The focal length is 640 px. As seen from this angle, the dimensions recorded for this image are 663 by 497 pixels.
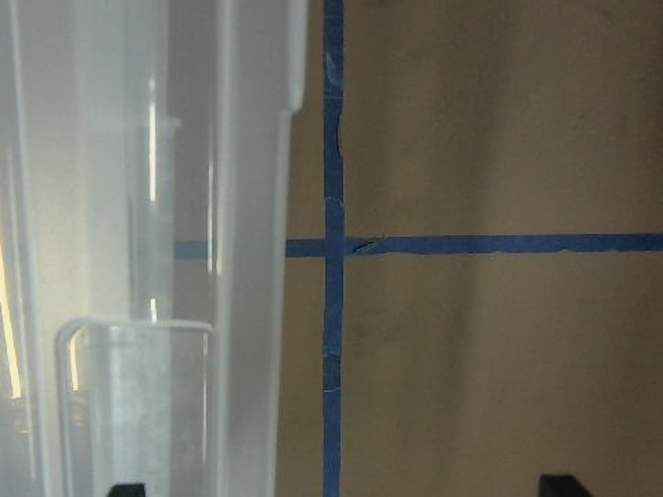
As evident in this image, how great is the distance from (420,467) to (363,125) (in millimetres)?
202

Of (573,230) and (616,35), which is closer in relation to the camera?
(616,35)

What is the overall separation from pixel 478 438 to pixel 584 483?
2.92 inches

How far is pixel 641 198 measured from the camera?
0.344 m

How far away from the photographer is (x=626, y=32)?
320 mm

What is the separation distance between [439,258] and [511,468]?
0.140 m

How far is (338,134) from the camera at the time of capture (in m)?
0.324

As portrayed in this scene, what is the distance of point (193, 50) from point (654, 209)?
248mm

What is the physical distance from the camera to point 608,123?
0.332 metres

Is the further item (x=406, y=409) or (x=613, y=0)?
(x=406, y=409)

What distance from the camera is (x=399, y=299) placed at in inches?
13.79

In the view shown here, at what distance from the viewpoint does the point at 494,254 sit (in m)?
0.347

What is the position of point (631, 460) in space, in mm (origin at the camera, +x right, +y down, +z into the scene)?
(177, 125, 388)

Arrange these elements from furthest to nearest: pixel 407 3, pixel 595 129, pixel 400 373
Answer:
pixel 400 373, pixel 595 129, pixel 407 3

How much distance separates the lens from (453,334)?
0.358 meters

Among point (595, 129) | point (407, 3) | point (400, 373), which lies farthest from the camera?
point (400, 373)

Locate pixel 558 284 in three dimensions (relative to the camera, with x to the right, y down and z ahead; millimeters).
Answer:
(122, 19, 354)

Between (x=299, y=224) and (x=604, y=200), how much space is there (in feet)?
0.518

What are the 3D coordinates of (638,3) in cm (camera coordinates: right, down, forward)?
(14.6, -11.6, 31.7)

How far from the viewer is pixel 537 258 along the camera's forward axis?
1.145 feet

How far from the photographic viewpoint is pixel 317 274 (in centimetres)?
34.3

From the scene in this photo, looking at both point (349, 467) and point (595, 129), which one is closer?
point (595, 129)

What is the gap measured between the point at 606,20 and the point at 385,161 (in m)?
0.123
